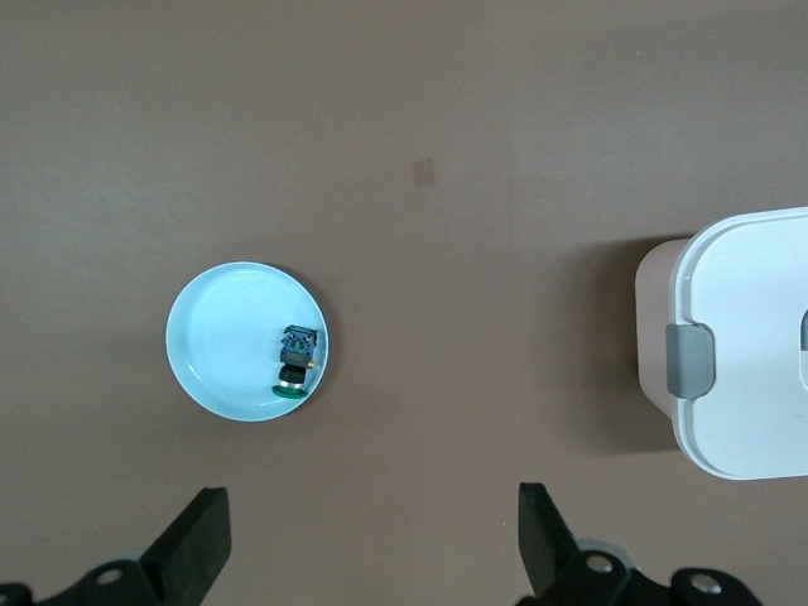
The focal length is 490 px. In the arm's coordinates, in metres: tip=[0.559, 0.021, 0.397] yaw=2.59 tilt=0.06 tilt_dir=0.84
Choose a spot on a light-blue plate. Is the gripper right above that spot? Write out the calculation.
Light-blue plate: at (229, 318)
Where the gripper would land: (403, 310)
Error right in the image ≈ -0.201 m
Error up in the image ≈ -0.005 m
Image right, in the arm's axes = (cos(yaw), sin(yaw)) = (cos(2.59), sin(2.59)) = (-0.852, 0.524)
Image up, in the arm's axes = (-sin(yaw), cos(yaw)) = (-0.524, -0.852)
Move = error right × image right + error up × image up = -0.201 × (-0.852, 0.524) + (-0.005) × (-0.524, -0.852) = (0.174, -0.101) m
Target = tip + move = (0.559, 0.021) + (0.174, -0.101) = (0.733, -0.080) m
Length of the move = √(0.174² + (-0.101)²) = 0.201 m
Lined up (within 0.02 m)? 0.201 ≥ 0.02, so no
